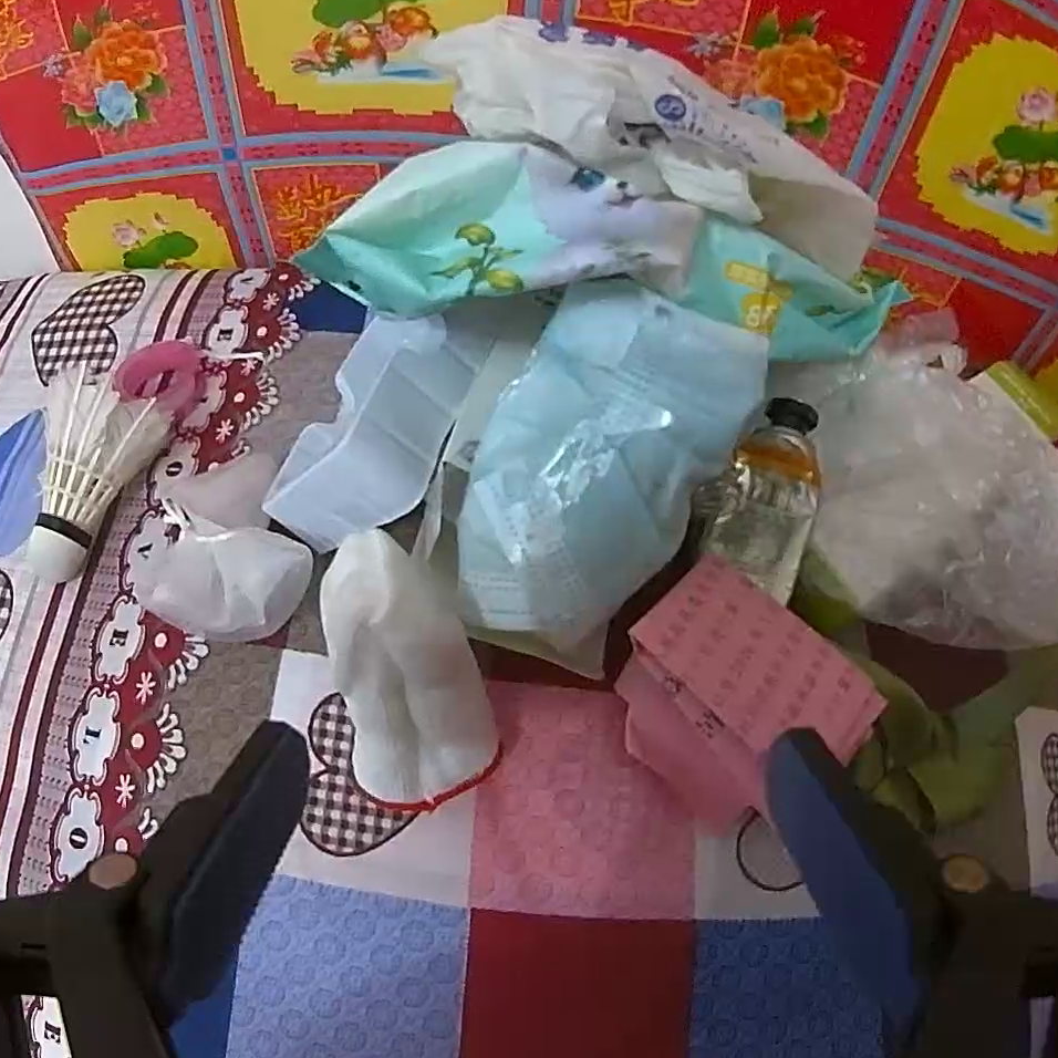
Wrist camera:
[INFO] the pale blue plastic bag at (635, 394) length estimate: 0.115 metres
[INFO] the pale blue plastic bag at (635, 394) span across: 0.069 metres
[INFO] the pale blue plastic bag at (635, 394) or the shuttlecock at (101, 435) farther away: The shuttlecock
